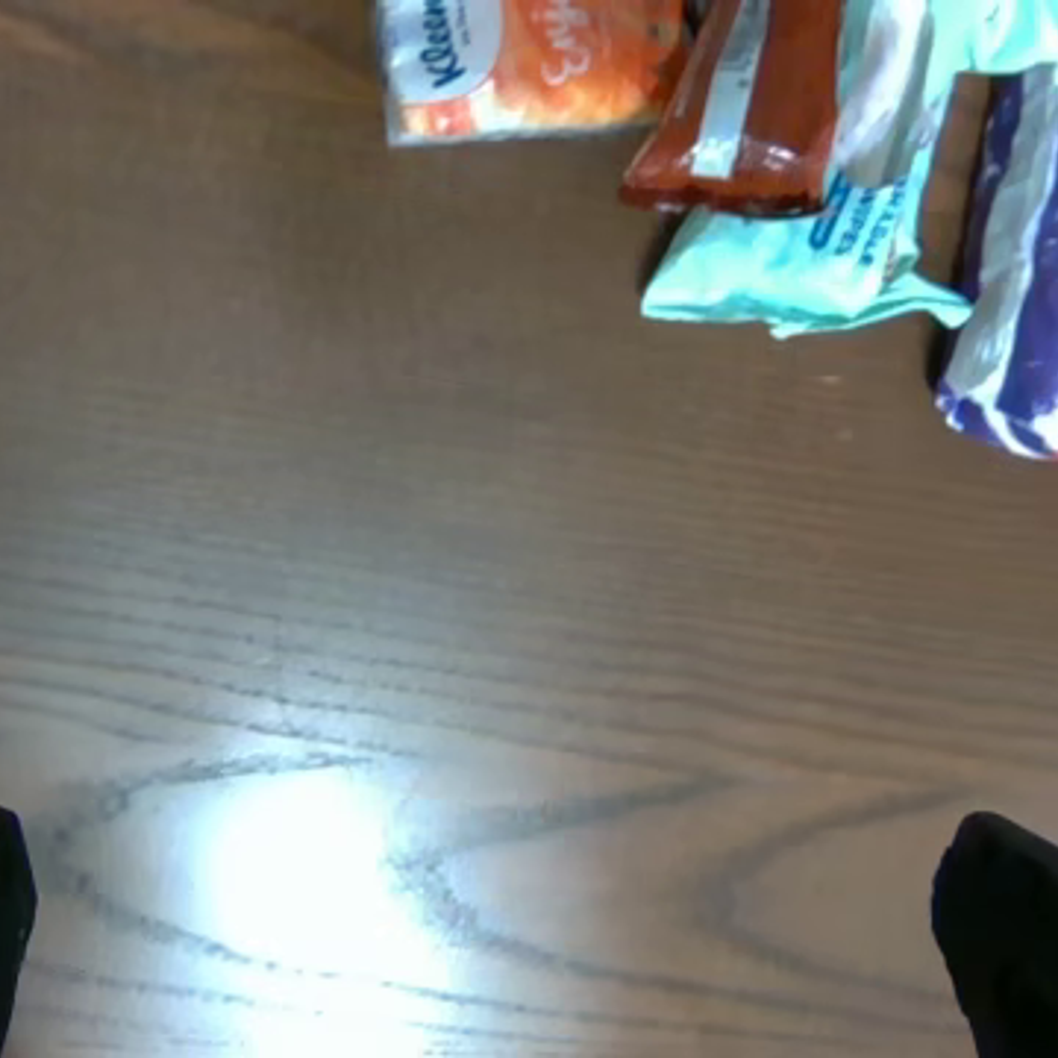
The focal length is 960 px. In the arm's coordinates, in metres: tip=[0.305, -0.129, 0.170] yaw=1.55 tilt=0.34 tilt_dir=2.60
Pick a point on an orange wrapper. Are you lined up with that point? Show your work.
Orange wrapper: pixel (506, 69)
Where the gripper would land: (365, 543)
Error right in the image ≈ 0.032 m
Error up in the image ≈ 0.118 m
Image right, in the arm's axes = (cos(yaw), sin(yaw)) = (cos(1.55), sin(1.55)) = (0.021, 1.000)
Image up, in the arm's axes = (-sin(yaw), cos(yaw)) = (-1.000, 0.021)
Move = error right × image right + error up × image up = 0.032 × (0.021, 1.000) + 0.118 × (-1.000, 0.021) = (-0.117, 0.034) m
Target = tip + move = (0.305, -0.129) + (-0.117, 0.034) = (0.188, -0.095) m
Distance to move = √((-0.117)² + 0.034²) = 0.122 m
Lined up (within 0.02 m)? 0.122 ≥ 0.02, so no
